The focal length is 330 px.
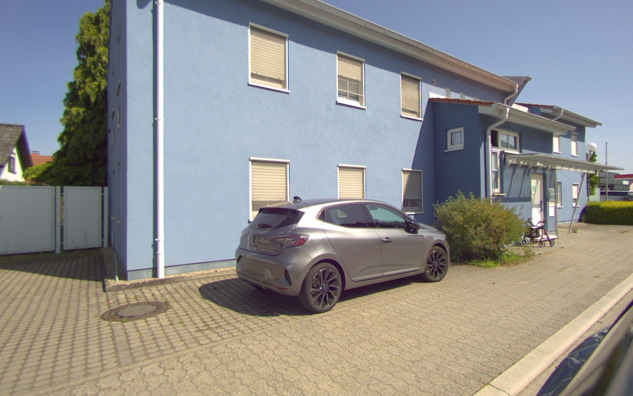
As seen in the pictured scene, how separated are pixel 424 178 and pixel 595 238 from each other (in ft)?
21.9

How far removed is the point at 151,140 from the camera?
18.9 ft

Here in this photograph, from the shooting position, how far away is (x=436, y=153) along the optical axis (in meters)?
10.4

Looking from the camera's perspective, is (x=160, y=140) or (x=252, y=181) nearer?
(x=160, y=140)

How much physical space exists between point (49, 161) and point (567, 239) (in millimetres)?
19636

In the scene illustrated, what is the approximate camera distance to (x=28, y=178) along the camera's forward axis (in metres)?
12.4

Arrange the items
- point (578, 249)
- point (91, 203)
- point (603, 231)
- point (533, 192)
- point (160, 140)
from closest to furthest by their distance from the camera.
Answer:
point (160, 140) < point (578, 249) < point (91, 203) < point (533, 192) < point (603, 231)

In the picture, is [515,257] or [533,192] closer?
[515,257]

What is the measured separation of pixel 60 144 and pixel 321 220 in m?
13.5

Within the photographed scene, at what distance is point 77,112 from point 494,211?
14811mm

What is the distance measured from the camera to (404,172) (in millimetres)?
9636

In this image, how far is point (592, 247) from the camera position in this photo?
9.53m

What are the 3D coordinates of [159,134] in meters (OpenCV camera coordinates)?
(-2.76, -1.08, 5.76)

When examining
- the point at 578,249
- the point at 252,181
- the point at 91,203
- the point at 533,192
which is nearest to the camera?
the point at 252,181

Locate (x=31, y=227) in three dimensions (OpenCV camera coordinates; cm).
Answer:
(-795, 79, 910)

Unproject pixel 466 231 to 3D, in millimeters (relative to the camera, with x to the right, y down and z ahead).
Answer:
(3468, 745, 7658)

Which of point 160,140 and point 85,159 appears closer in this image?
point 160,140

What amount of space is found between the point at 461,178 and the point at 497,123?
1.73 metres

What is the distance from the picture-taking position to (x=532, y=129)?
1099cm

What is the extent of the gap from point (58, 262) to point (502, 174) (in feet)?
39.7

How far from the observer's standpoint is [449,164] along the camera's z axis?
10004 millimetres

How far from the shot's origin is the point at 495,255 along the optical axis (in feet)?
24.9

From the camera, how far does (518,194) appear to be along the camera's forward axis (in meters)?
10.3
